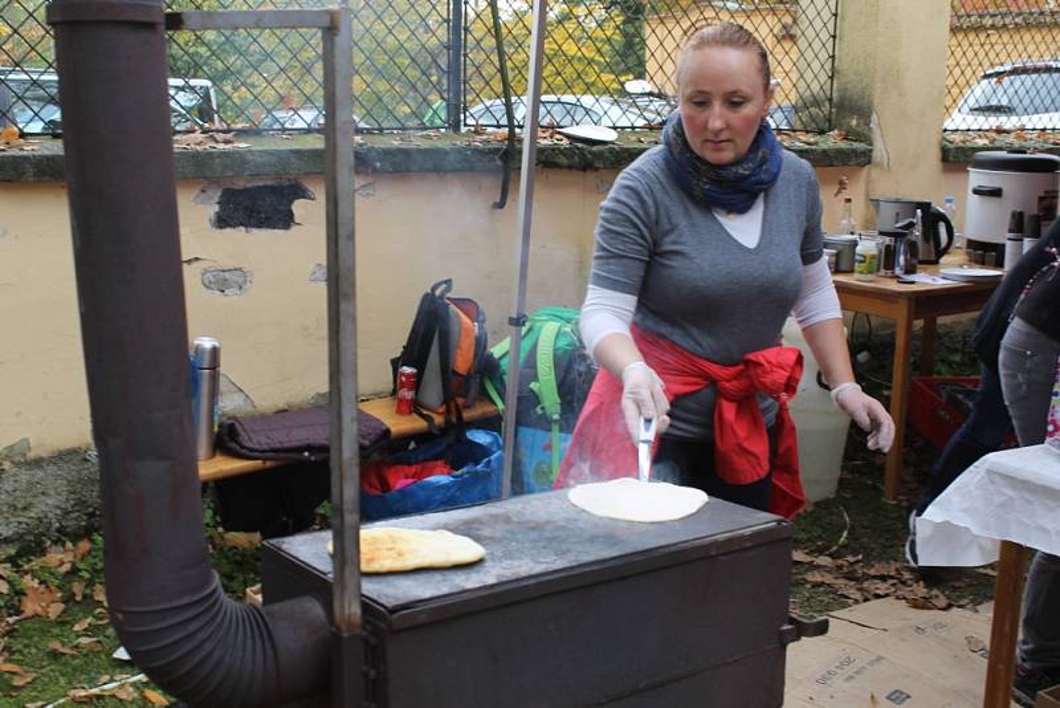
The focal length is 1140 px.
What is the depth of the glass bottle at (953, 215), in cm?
685.2
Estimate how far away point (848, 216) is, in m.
6.268
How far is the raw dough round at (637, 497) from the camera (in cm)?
209.2
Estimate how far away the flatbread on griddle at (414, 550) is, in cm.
175.8
